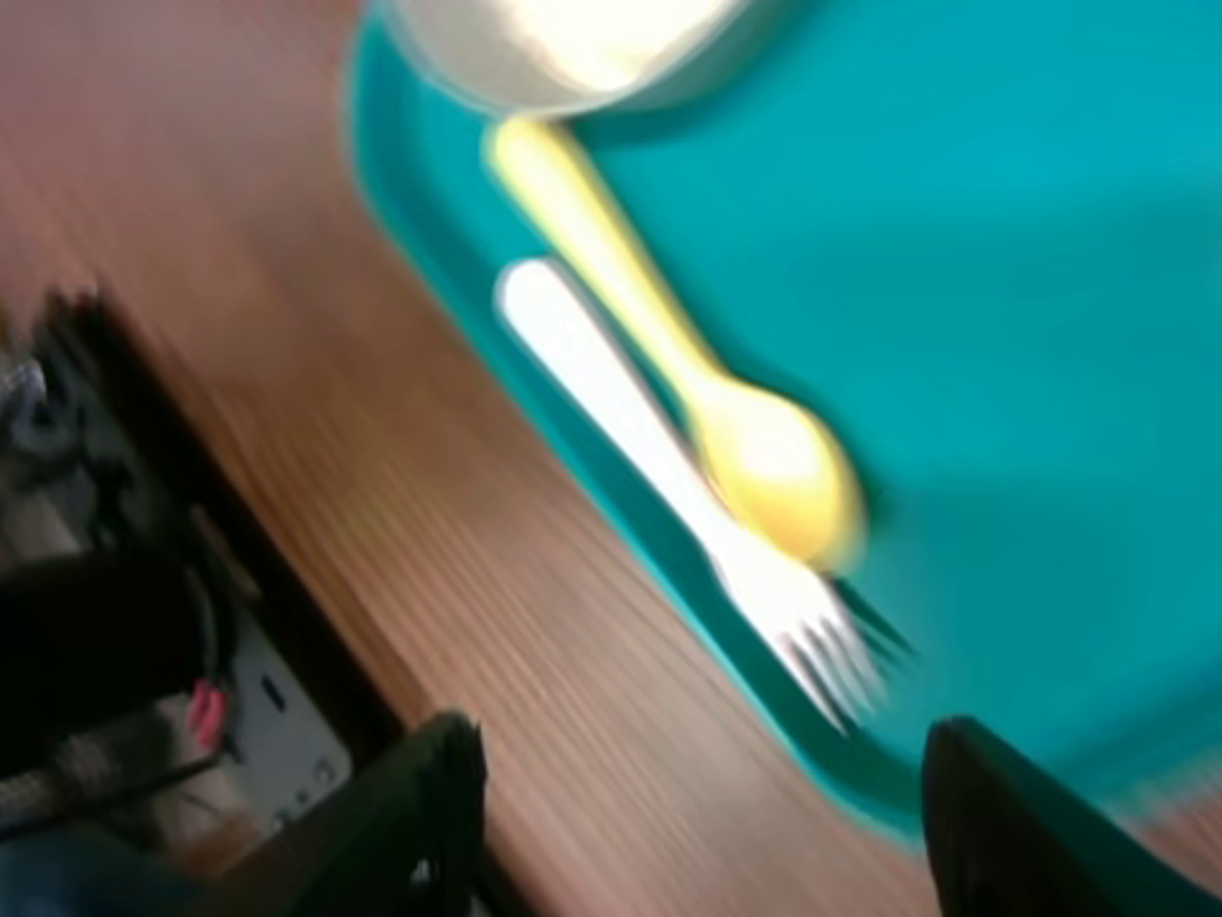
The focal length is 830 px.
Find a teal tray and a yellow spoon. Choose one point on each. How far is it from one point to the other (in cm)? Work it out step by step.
Teal tray: at (1101, 240), depth ≈ 18.7 cm
Yellow spoon: at (772, 457), depth ≈ 22.2 cm
Difference in the image plane ≈ 8.7 cm
Depth difference = 22.2 − 18.7 = 3.5 cm
Straight-line distance = √(difference in the image plane² + depth difference²) = √(8.7² + 3.5²) = 9.4 cm
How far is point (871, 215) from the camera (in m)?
0.209
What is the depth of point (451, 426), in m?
0.288
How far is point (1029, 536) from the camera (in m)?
0.204
